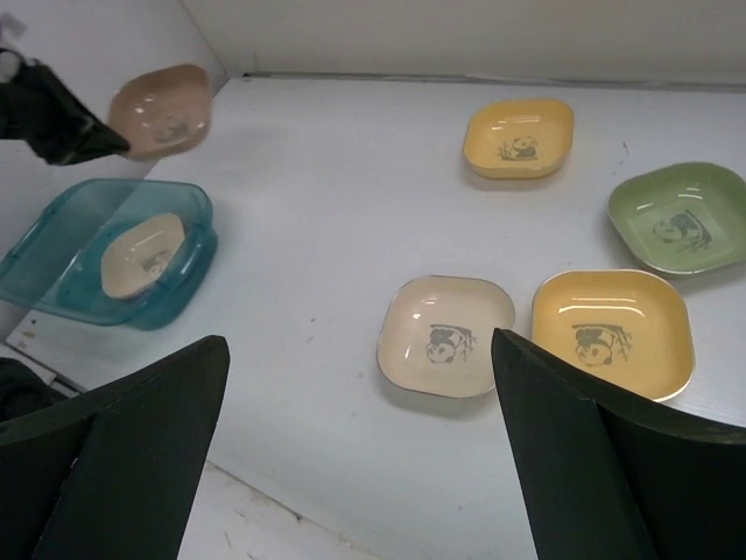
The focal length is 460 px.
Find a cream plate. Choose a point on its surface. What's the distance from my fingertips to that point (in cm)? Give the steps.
Where the fingertips would meet: pixel (359, 342), depth: about 14.9 cm
Cream plate: pixel (441, 321), depth: about 54.5 cm
Forward = object depth - fingertip depth = 54.5 - 14.9 = 39.6 cm
Right of the fingertips: about 8.3 cm
Down from the fingertips: about 2.6 cm
Distance = sqrt(forward^2 + right^2 + down^2) = sqrt(39.6^2 + 8.3^2 + 2.6^2) = 40.5 cm
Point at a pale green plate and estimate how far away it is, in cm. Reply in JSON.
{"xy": [677, 215], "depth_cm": 52.8}
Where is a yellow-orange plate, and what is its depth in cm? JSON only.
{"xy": [614, 323], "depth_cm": 48.2}
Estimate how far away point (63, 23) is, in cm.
77.8
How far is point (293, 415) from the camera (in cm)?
53.5
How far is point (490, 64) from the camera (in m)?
0.768
